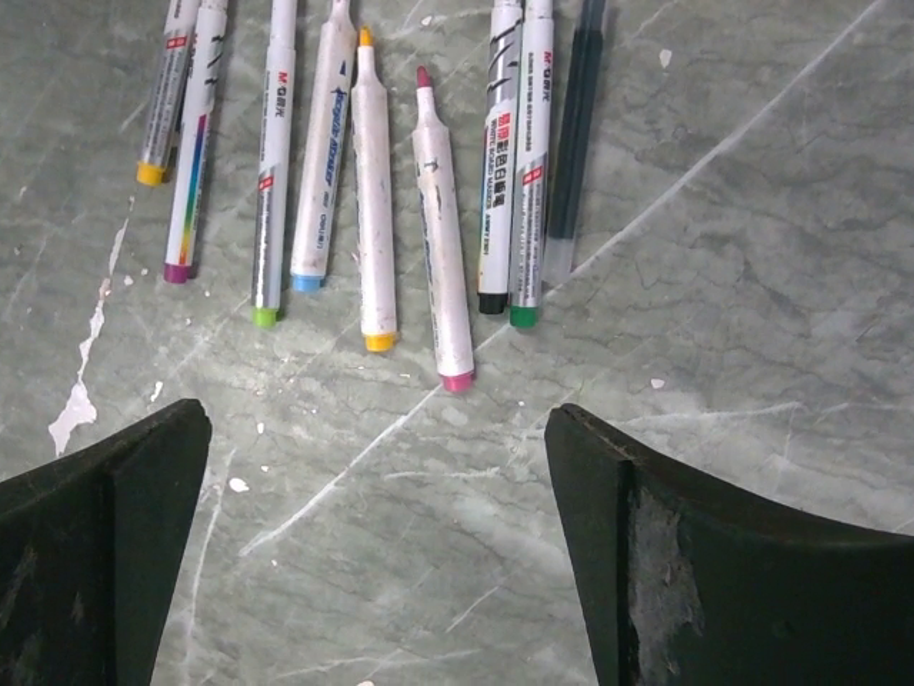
Tell me whether the jaws would still fall short of the pen at pixel (277,70) once pushed 2 inches along their axis.
Answer: yep
How far do the fingertips need to slide left or right to match up with the green cap at pixel (262,313)? Tell me briefly.
Answer: 2 inches to the left.
Along the approach axis only, how far from the fingertips to the green cap at pixel (262,313)? Tell me briefly.
Answer: 3 inches ahead.
